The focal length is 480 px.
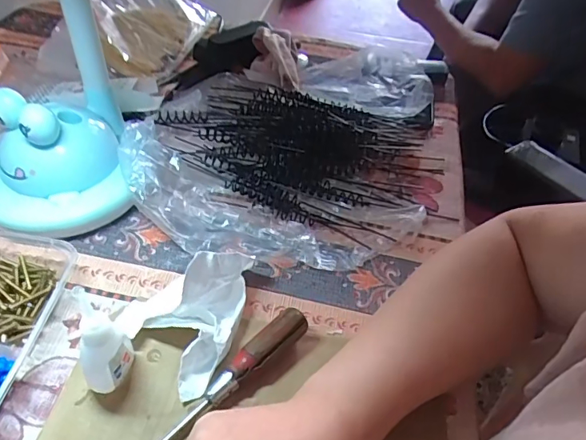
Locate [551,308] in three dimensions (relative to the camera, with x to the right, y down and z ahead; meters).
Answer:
(0.173, 0.059, 0.322)

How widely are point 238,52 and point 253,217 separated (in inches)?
10.29

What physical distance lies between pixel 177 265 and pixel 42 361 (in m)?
0.113

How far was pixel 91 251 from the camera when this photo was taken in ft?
1.264

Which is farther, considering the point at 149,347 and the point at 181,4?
the point at 181,4

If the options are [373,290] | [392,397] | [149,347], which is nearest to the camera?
[392,397]

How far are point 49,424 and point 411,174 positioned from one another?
0.366m

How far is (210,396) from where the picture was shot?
0.299 meters

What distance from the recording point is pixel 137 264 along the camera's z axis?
38.0cm

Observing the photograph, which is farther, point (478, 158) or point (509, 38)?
point (509, 38)

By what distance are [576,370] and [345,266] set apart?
18.3 cm

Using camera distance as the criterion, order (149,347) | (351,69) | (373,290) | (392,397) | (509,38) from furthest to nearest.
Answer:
1. (509,38)
2. (351,69)
3. (373,290)
4. (149,347)
5. (392,397)

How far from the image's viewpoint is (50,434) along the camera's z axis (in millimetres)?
287

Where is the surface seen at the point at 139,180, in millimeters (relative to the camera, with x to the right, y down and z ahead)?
(-119, -31, 372)

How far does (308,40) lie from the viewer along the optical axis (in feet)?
2.138

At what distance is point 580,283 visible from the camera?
29.9 centimetres

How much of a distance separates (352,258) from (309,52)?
0.372m

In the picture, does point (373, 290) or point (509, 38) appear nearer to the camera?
point (373, 290)

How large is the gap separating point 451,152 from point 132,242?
0.339 meters

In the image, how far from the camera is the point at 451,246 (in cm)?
36.0

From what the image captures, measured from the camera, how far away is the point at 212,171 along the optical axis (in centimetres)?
43.9

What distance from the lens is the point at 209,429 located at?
248 millimetres

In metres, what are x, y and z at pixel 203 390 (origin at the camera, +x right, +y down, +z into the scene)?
(-0.058, 0.110, 0.309)
